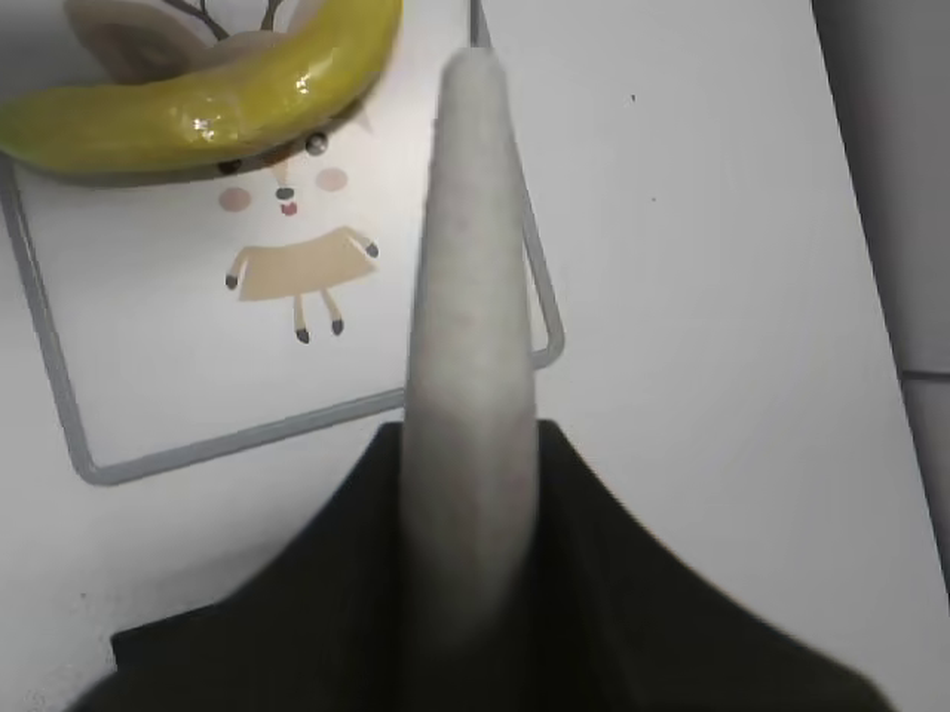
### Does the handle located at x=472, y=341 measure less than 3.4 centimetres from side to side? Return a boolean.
True

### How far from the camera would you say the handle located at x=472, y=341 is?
The handle located at x=472, y=341 sits about 9.9 centimetres away.

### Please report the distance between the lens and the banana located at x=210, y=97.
I'd estimate 29.4 centimetres.

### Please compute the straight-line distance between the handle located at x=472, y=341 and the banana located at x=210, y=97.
My estimate is 24.2 centimetres.

